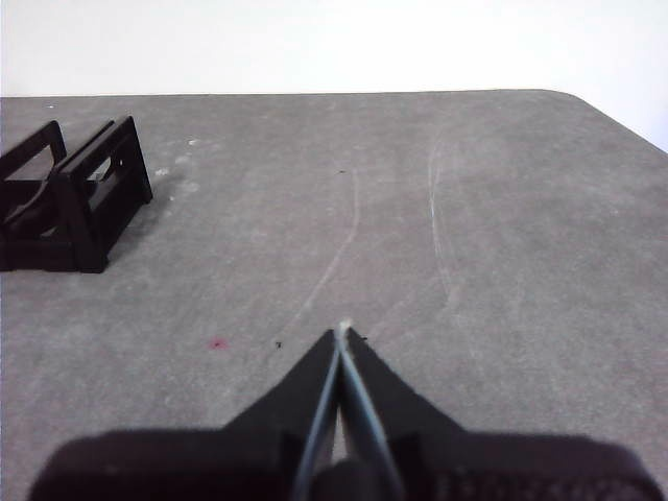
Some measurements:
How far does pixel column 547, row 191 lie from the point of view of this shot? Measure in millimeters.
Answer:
461 mm
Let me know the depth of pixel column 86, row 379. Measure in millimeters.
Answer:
269 mm
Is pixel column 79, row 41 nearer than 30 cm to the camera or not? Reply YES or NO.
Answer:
NO
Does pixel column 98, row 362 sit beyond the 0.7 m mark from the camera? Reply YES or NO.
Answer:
NO
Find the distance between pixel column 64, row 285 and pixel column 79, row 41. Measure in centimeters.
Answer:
47.4 cm
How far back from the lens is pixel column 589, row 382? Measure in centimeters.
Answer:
27.0 cm
